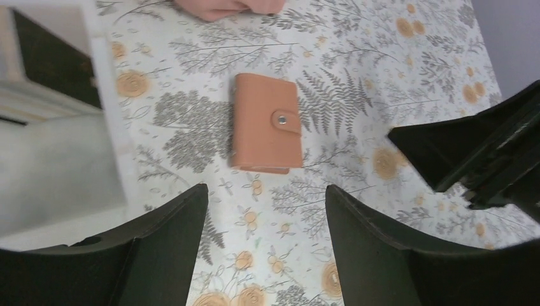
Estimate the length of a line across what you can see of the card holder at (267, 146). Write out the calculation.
Real size ~ 7.7 cm
Edge pixels: (234, 122), (300, 125)
Size in the image = sqrt((300 - 234)**2 + (125 - 122)**2) = 66 px
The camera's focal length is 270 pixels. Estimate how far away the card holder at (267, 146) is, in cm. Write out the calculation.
Distance = focal length * real size / size in the image = 270 * 7.7 / 66 = 31.5 cm
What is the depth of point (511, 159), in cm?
20.0
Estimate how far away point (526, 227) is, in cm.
49.2
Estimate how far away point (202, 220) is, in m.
0.14
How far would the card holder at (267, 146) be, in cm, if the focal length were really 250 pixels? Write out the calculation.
Distance = focal length * real size / size in the image = 250 * 7.7 / 66 = 29.2 cm
